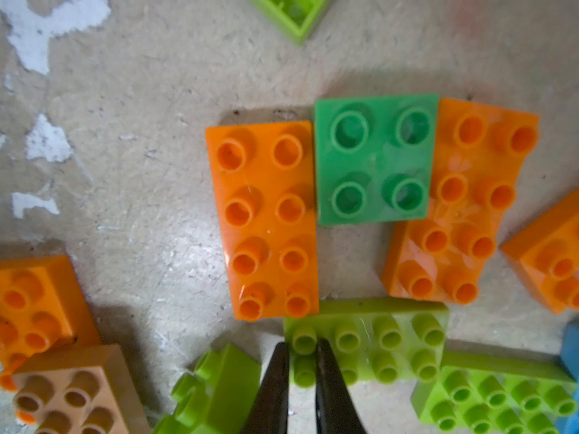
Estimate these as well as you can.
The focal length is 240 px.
If a hand at the photo's centre reaches for the orange brick at pixel (440,250), does it go right or left? Return JSON.
Answer:
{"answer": "right"}
Looking at a transparency of this image from its reverse side, is the orange brick at pixel (440,250) to the left or right? Return JSON.
Answer:
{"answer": "left"}
